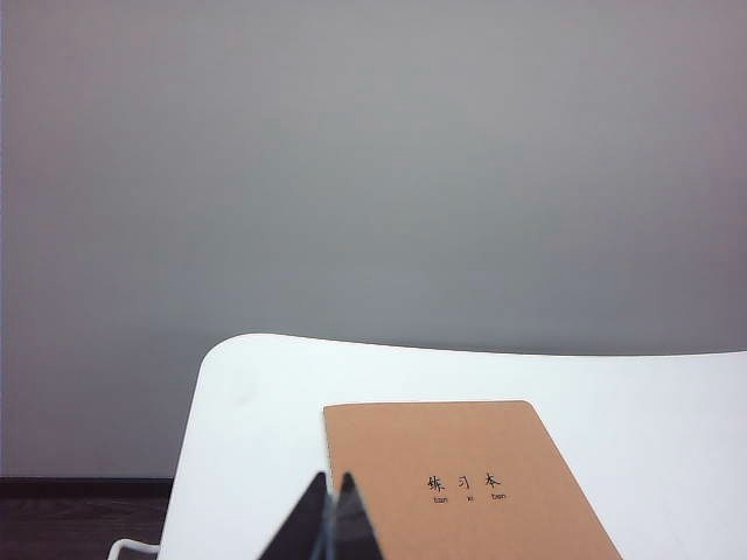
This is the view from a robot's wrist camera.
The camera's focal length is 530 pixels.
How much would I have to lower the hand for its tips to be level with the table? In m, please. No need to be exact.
About 0.22 m.
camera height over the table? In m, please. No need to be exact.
About 0.30 m.
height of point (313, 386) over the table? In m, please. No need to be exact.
About 0.00 m.
